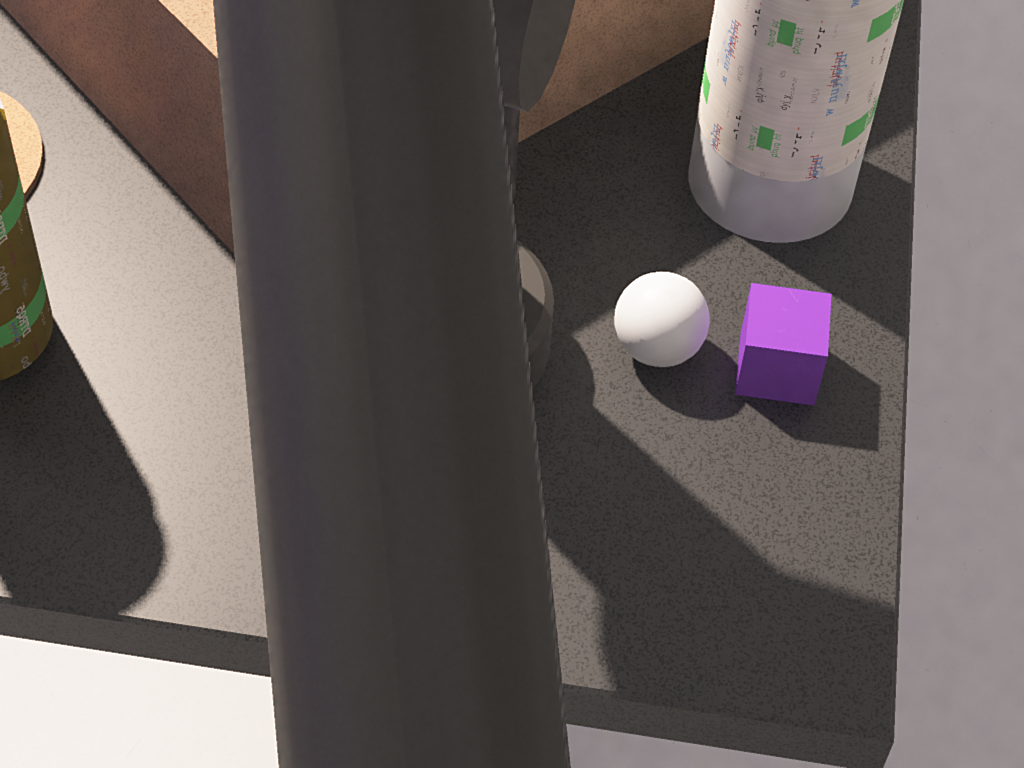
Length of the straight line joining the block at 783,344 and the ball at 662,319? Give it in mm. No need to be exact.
roughly 50 millimetres
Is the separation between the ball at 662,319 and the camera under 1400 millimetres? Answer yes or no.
yes
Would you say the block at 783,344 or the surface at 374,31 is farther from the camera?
the block at 783,344
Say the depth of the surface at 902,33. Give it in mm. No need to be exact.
roughly 958 millimetres
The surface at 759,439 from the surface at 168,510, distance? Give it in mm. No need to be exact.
roughly 243 millimetres
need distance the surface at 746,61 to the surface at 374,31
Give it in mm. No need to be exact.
roughly 476 millimetres
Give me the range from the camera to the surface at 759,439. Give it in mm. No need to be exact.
roughly 804 millimetres
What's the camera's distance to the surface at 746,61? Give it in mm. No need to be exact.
roughly 798 millimetres
